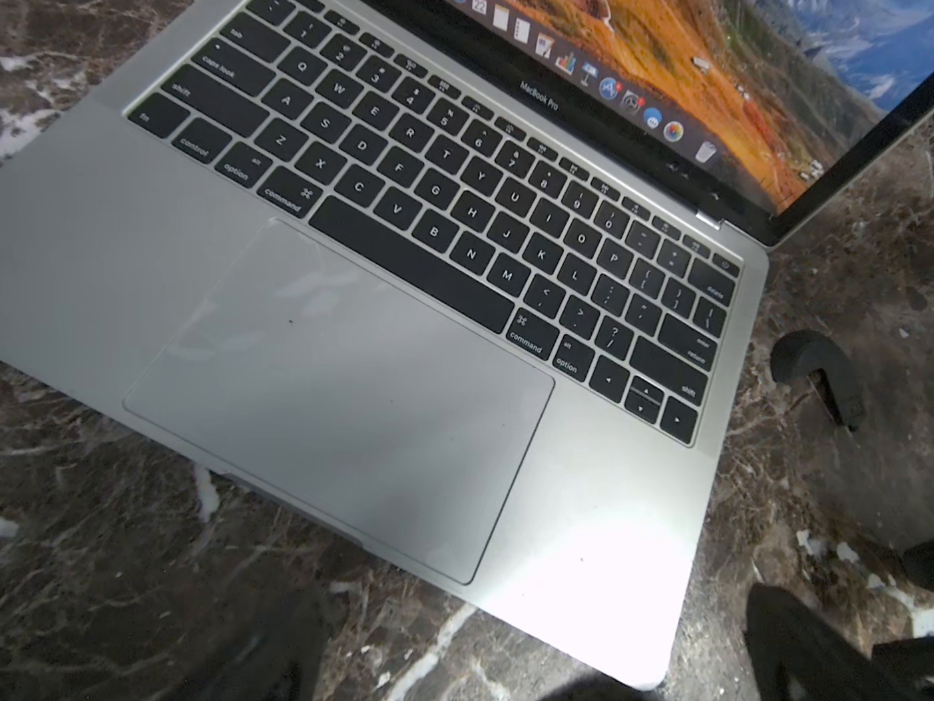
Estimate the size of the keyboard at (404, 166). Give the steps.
Real span ≈ 27.4 cm
Edge pixels: (201, 46), (716, 351)
Span in the image = sqrt((716 - 201)^2 + (351 - 46)^2) = 599 px
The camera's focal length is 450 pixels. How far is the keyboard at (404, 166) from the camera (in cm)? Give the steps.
Depth = focal length * real span / span in the image = 450 * 27.4 / 599 = 20.6 cm
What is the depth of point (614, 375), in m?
0.21
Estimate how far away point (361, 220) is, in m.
0.20
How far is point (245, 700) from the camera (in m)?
0.07
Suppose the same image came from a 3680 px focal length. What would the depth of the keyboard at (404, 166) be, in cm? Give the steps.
Depth = focal length * real span / span in the image = 3680 * 27.4 / 599 = 168.3 cm
